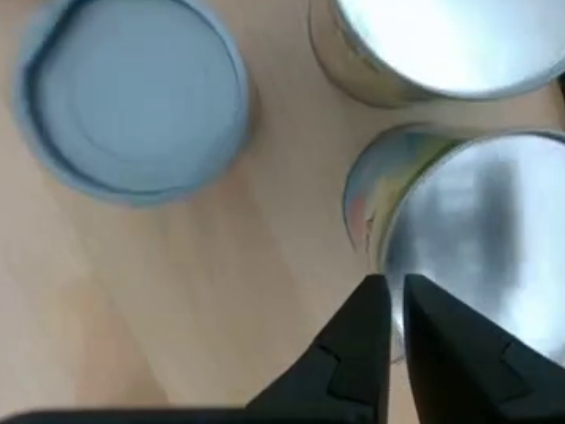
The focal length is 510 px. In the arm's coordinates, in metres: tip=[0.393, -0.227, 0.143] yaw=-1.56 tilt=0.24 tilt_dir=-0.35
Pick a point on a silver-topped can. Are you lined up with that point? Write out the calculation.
Silver-topped can: at (458, 15)
Spot straight below the gripper: (349, 230)
Offset right in the picture ≈ 0.014 m
Offset up in the picture ≈ 0.061 m
Picture right, in the arm's axes = (cos(yaw), sin(yaw)) = (cos(-1.56), sin(-1.56)) = (0.011, -1.000)
Picture up, in the arm's axes = (-sin(yaw), cos(yaw)) = (1.000, 0.011)
Move = offset right × picture right + offset up × picture up = 0.014 × (0.011, -1.000) + 0.061 × (1.000, 0.011) = (0.061, -0.013) m
Goal = tip + move = (0.393, -0.227) + (0.061, -0.013) = (0.454, -0.240) m
Length of the move = √(0.061² + (-0.013)²) = 0.062 m
Lined up (within 0.02 m)? 0.062 ≥ 0.02, so no
